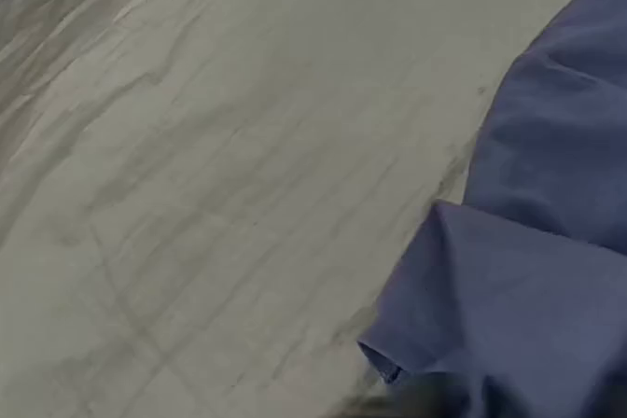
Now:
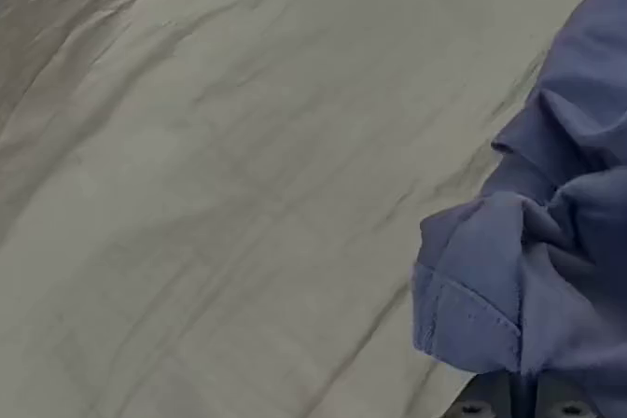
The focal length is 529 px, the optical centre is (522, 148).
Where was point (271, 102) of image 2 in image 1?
[160, 206]
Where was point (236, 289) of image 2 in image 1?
out of view
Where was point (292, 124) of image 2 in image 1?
[179, 236]
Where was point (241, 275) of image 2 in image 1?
out of view
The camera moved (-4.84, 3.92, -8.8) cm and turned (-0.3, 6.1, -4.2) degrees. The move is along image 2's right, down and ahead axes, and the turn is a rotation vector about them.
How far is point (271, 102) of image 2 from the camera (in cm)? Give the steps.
In image 1: (160, 206)
Lens distortion: too large to triangulate
Depth by eye ~ 27.7 cm
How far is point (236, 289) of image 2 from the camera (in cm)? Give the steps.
In image 1: out of view, so can't triangulate
Depth by eye ~ 21.4 cm
